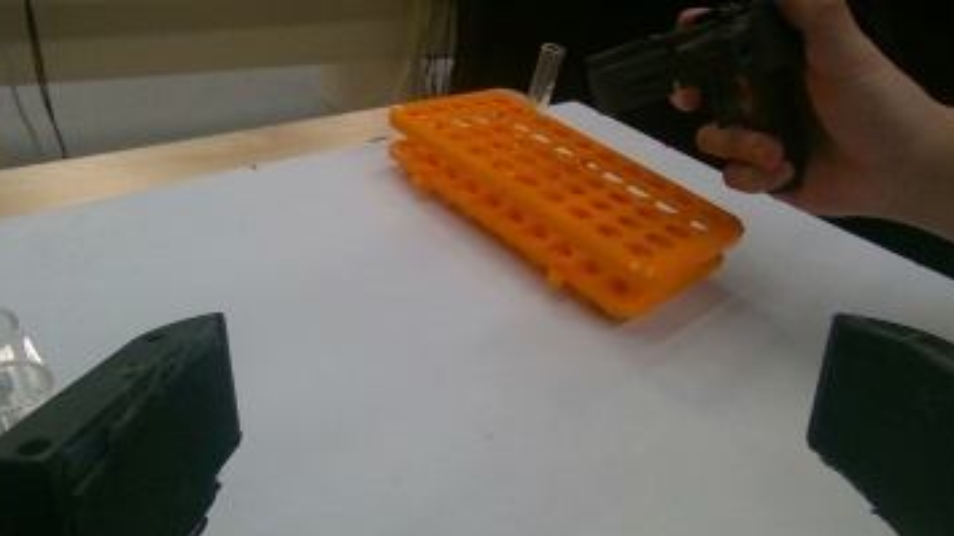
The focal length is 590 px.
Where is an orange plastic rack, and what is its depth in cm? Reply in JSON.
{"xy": [626, 235], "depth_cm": 34.5}
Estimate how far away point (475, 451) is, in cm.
26.8
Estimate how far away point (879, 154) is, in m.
0.316
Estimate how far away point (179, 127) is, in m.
1.885
